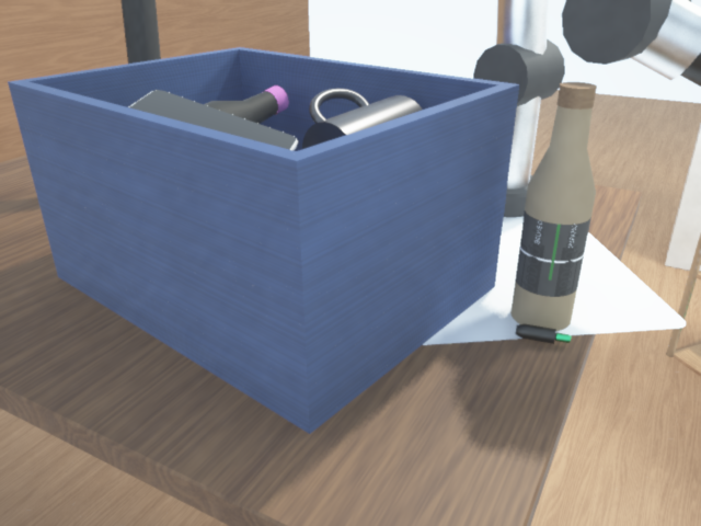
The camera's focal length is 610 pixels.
Do you think the plug @ x=541, y=333 or pixel x=604, y=205 is closer to the camera?
Answer:
the plug @ x=541, y=333
Of pixel x=441, y=446 and the bottle @ x=556, y=217, which has the smaller depth?
Answer:
pixel x=441, y=446
How far is pixel x=513, y=220 from me, looking through this camera? Report lengths in mm.
Answer:
838 millimeters
Of the two, pixel x=234, y=373 and pixel x=477, y=277, which one is farther back?
Answer:
pixel x=477, y=277
Depth to pixel x=667, y=275, please. Report lengths in mm.
Answer:
2091 millimeters
What depth does the camera see pixel x=529, y=321 at? Report lengths in mm.
Answer:
597 millimeters
Estimate the true distance between the plug @ x=541, y=333 and pixel x=477, y=277. Report lengths in mm.
Answer:
91 millimeters
